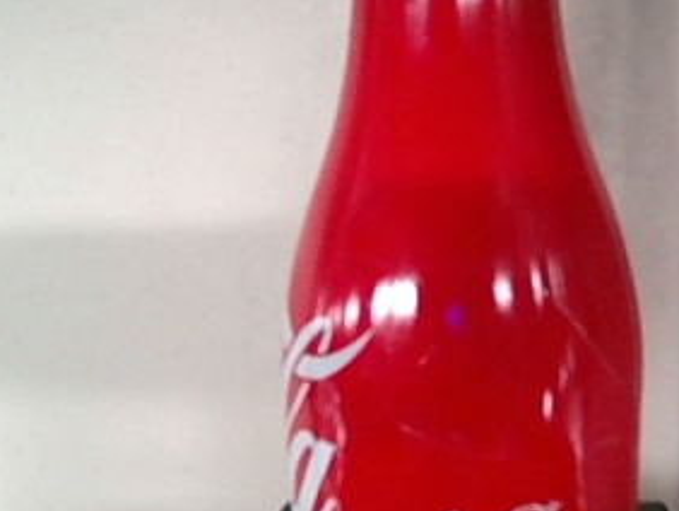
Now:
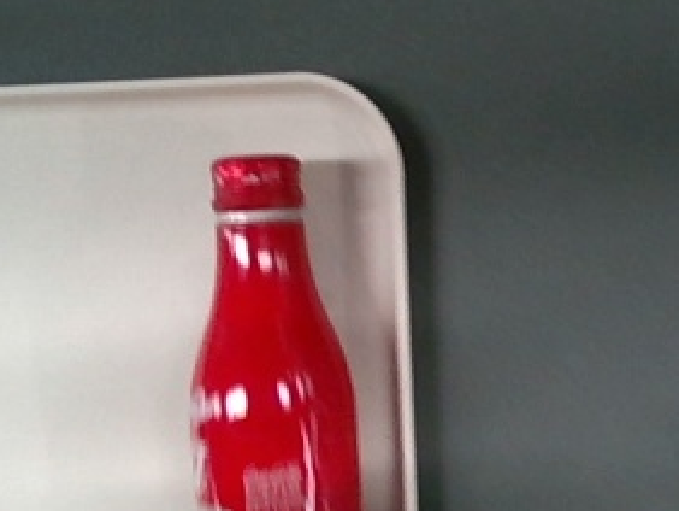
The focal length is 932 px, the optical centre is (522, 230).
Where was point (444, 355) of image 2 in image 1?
out of view
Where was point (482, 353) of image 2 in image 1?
out of view
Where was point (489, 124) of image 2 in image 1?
out of view
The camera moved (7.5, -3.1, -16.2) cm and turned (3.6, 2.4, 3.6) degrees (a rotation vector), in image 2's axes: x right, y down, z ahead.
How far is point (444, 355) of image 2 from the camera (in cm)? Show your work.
In image 1: out of view, so can't triangulate
Estimated depth ~ 33.0 cm
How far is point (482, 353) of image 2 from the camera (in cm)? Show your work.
In image 1: out of view, so can't triangulate
Estimated depth ~ 32.9 cm
